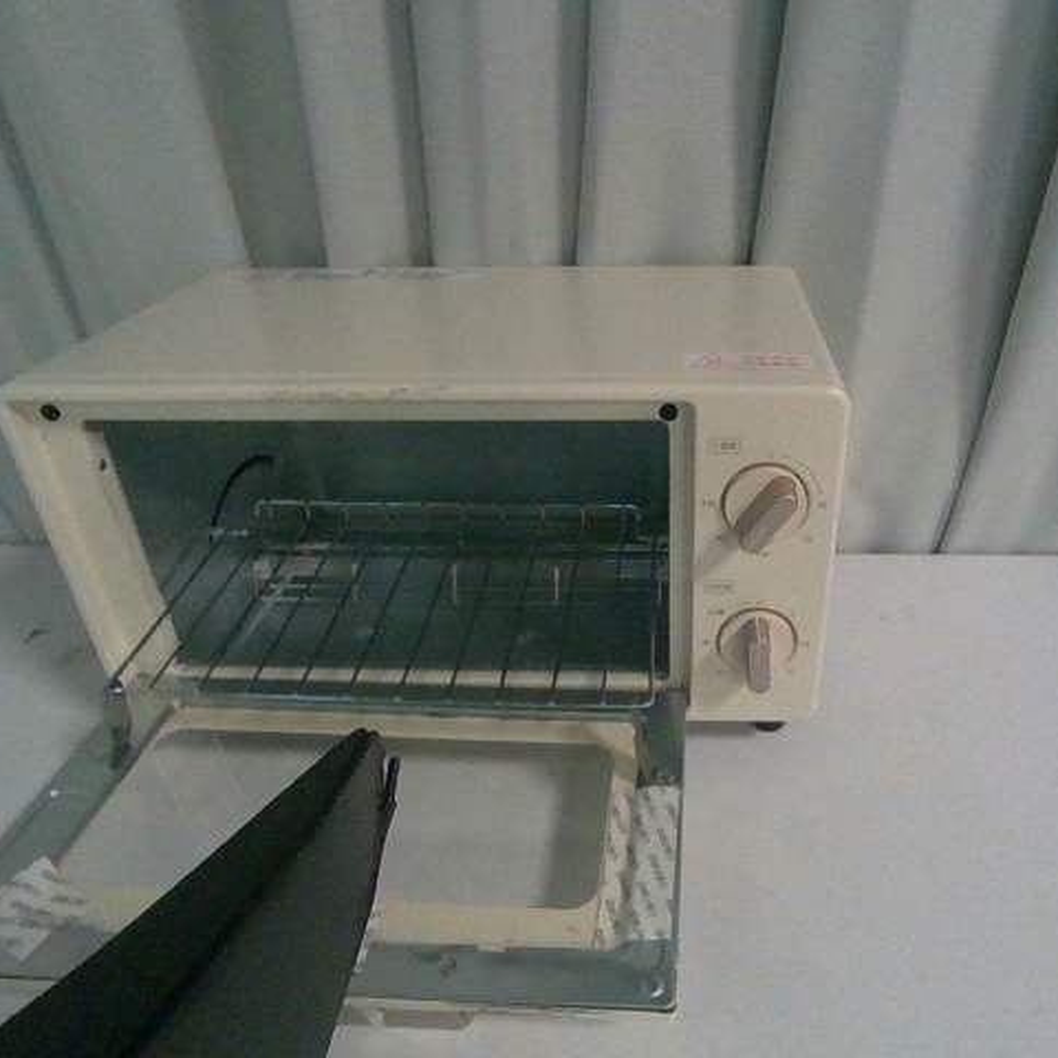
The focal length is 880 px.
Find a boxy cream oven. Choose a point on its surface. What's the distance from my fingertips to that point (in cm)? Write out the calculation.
Where the fingertips would meet: at (703, 736), depth ≈ 10.0 cm
Boxy cream oven: at (497, 519), depth ≈ 57.0 cm
Forward = object depth - fingertip depth = 57.0 - 10.0 = 47.0 cm
Right of the fingertips ≈ -9.7 cm
Down from the fingertips ≈ -3.6 cm
Distance = √(forward² + right² + down²) = √(47.0² + (-9.7)² + (-3.6)²) = 48.1 cm
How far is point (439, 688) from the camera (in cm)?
44.8
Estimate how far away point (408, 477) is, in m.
0.569
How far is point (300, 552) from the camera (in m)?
0.547
